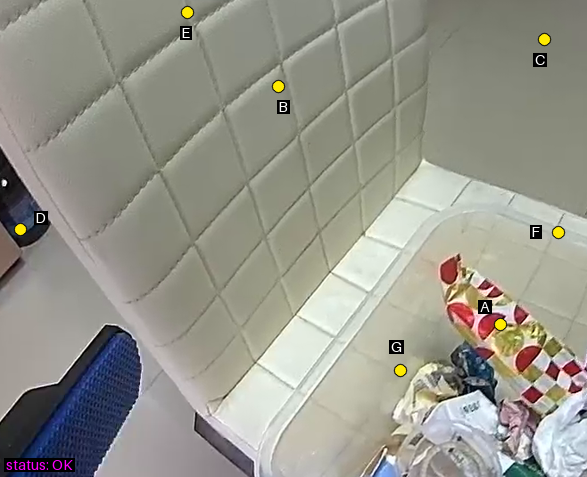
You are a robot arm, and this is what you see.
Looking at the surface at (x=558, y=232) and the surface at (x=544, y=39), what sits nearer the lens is the surface at (x=558, y=232).
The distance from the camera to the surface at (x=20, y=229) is 131 cm.
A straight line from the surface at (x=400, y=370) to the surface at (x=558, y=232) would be 20 cm long.
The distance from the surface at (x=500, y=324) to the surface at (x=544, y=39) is 151 cm.
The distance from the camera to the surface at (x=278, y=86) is 39 cm.
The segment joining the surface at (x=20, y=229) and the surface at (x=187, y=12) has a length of 120 cm.
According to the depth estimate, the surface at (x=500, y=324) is 37 cm from the camera.
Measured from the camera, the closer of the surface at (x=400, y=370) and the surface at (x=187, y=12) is the surface at (x=187, y=12).
